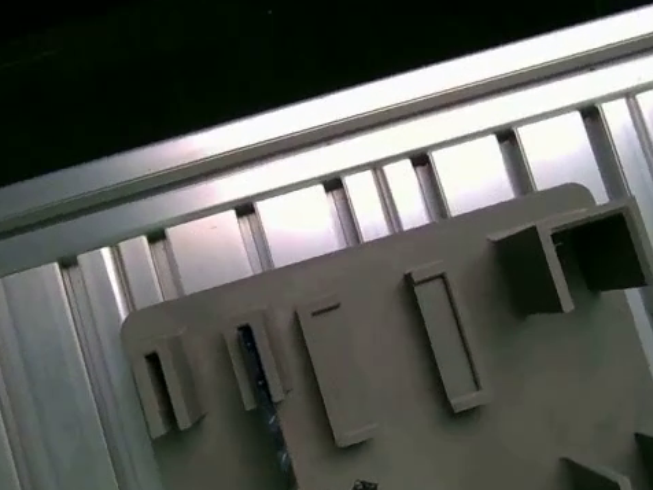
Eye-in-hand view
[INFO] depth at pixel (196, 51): 945mm
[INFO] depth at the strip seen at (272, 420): 209mm
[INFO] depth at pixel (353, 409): 211mm
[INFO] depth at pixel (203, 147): 236mm
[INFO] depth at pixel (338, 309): 217mm
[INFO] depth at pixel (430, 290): 219mm
